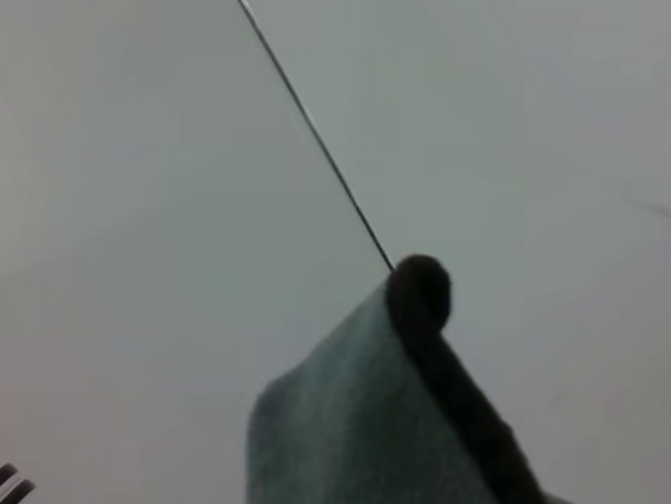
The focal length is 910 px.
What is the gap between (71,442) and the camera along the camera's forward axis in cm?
80.7

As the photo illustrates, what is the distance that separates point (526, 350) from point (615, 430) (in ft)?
0.312

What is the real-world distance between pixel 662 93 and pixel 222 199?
0.402 metres

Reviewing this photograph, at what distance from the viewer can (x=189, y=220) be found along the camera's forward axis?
83.1 centimetres

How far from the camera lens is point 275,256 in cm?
81.8

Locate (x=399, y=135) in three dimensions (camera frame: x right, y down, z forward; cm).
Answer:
(5.8, -10.6, 82.6)

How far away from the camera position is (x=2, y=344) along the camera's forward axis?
0.825m

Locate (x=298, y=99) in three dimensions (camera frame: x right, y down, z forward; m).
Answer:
(-0.034, -0.142, 0.844)

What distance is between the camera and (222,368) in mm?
807

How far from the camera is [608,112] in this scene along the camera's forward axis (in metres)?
0.807

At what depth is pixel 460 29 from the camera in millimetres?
838

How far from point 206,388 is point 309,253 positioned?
0.148 metres

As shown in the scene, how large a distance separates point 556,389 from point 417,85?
29.6 centimetres

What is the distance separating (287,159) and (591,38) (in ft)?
0.968

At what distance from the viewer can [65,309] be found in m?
0.826

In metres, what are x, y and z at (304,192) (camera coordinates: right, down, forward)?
(-0.028, -0.053, 0.826)

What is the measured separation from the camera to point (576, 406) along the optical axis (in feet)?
2.523

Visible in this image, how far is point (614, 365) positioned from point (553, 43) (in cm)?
29.1
